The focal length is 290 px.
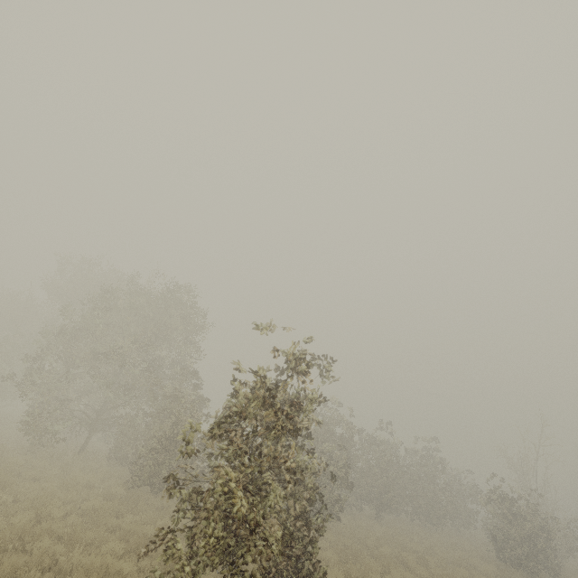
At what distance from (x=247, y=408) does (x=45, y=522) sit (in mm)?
7708

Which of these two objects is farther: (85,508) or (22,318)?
(22,318)

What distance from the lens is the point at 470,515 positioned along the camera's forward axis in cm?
2570

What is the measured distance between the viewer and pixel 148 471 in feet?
43.4

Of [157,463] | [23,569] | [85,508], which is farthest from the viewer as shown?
[157,463]

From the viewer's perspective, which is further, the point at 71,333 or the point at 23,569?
the point at 71,333

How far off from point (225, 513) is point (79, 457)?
50.2ft

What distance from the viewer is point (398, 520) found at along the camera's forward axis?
23.1m

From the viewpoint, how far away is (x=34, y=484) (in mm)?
10781

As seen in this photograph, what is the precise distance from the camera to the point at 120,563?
6883 millimetres

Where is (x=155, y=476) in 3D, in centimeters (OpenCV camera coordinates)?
(-607, 854, 1317)

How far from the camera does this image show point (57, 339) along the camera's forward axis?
1772cm

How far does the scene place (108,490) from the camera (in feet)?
39.2

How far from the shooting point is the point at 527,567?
16.3m

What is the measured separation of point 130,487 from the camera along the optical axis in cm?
1312

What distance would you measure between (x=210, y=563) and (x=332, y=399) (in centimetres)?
1738

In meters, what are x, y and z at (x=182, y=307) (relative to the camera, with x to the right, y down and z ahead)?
(-7.65, 1.34, 20.84)

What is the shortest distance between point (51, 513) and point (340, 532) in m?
14.2

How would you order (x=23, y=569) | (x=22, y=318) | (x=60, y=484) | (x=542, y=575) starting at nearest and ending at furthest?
1. (x=23, y=569)
2. (x=60, y=484)
3. (x=542, y=575)
4. (x=22, y=318)

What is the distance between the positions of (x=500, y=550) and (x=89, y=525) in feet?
74.8

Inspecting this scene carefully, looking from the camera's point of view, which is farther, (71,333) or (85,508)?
(71,333)

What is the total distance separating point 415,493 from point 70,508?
25.6m
